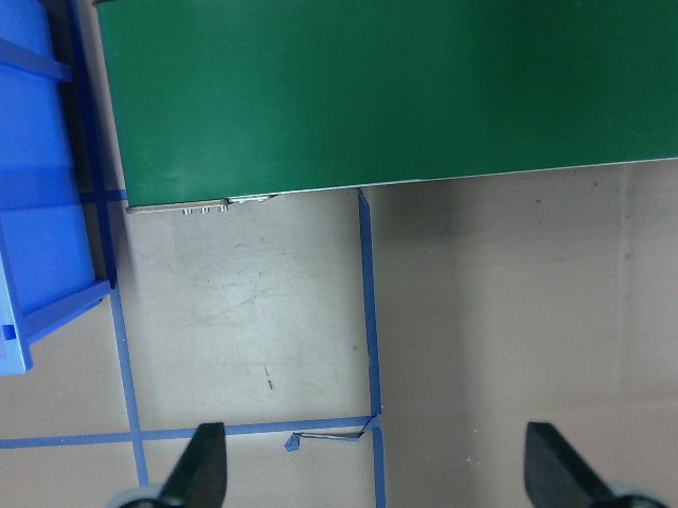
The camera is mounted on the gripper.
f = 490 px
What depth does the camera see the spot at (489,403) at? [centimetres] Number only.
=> 48.2
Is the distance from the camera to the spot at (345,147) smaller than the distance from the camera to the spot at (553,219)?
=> Yes.
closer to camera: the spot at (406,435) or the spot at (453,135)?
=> spot at (453,135)
